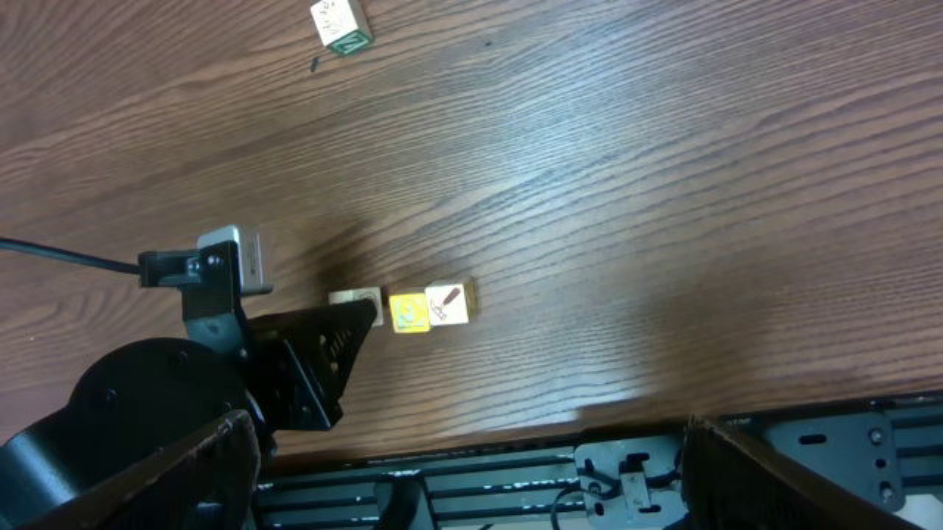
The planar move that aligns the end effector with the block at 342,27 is 93 mm left and 84 mm up.
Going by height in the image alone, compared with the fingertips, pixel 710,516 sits lower.
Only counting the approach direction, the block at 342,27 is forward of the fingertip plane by 314 mm.
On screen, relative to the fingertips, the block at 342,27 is higher.
